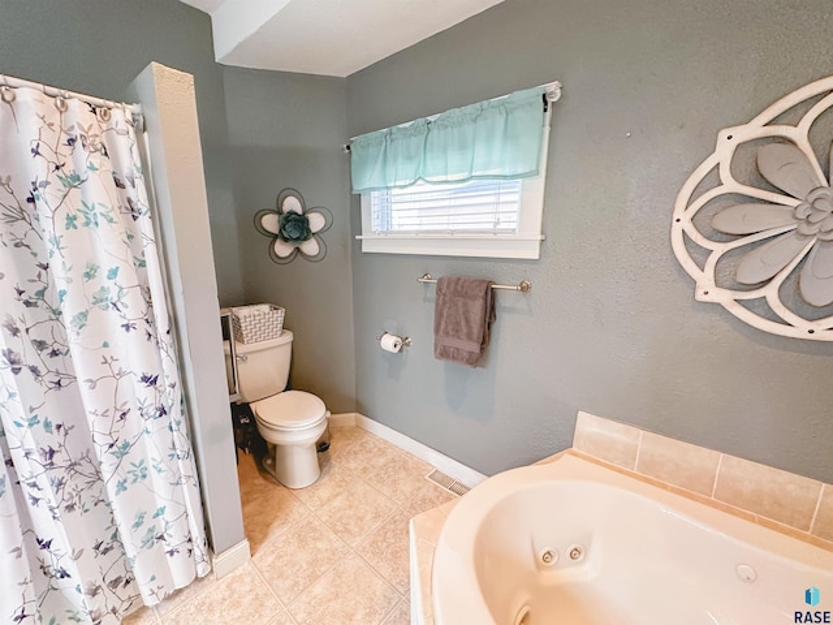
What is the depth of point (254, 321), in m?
1.886
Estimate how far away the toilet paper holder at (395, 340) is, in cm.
200.7
